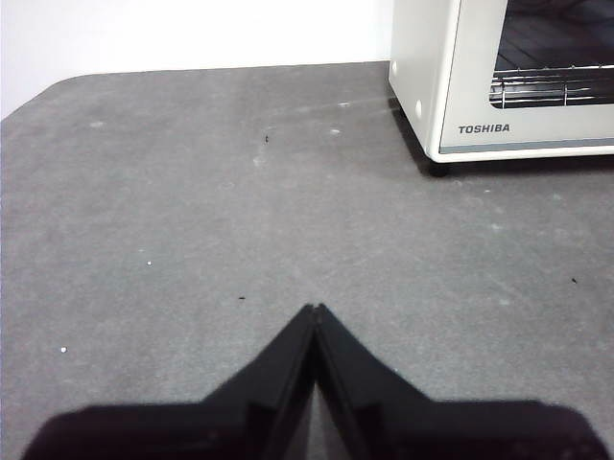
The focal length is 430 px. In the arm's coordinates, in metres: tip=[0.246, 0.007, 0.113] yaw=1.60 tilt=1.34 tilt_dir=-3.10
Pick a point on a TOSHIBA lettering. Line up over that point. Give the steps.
TOSHIBA lettering: at (484, 129)
Spot straight below the gripper: below the image
Gap right in the image ≈ 0.136 m
Gap up in the image ≈ 0.255 m
Image right, in the arm's axes = (cos(yaw), sin(yaw)) = (cos(1.60), sin(1.60)) = (-0.029, 1.000)
Image up, in the arm's axes = (-sin(yaw), cos(yaw)) = (-1.000, -0.029)
Move = gap right × image right + gap up × image up = 0.136 × (-0.029, 1.000) + 0.255 × (-1.000, -0.029) = (-0.259, 0.129) m
Goal = tip + move = (0.246, 0.007) + (-0.259, 0.129) = (-0.013, 0.136) m
Distance to move = √((-0.259)² + 0.129²) = 0.289 m
Lined up already (within 0.02 m)? 0.289 ≥ 0.02, so no
